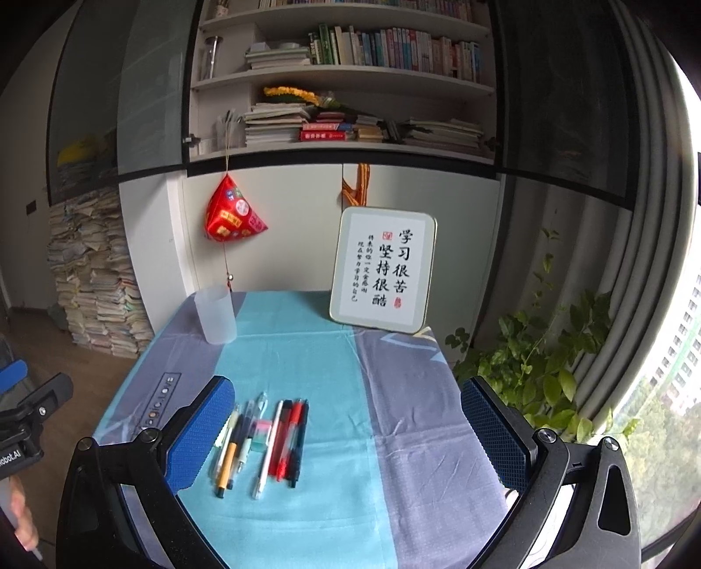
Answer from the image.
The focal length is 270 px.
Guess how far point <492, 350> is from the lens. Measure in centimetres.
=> Around 58.2 centimetres.
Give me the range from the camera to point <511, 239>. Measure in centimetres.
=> About 80.6 centimetres.
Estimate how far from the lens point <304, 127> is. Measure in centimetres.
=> It's roughly 66.2 centimetres from the lens.
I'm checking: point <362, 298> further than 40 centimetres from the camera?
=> yep
